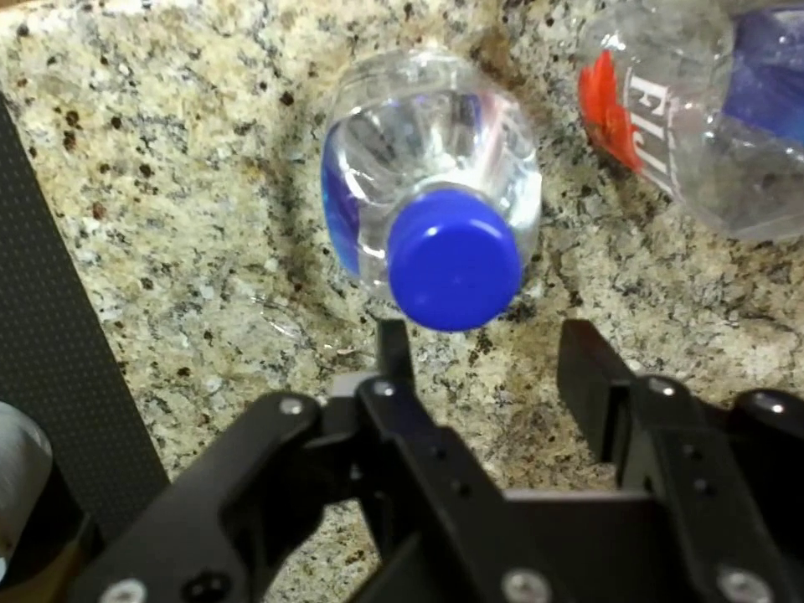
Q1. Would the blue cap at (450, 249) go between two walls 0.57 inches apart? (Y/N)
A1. N

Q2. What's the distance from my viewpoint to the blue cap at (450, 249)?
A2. 5.2 inches

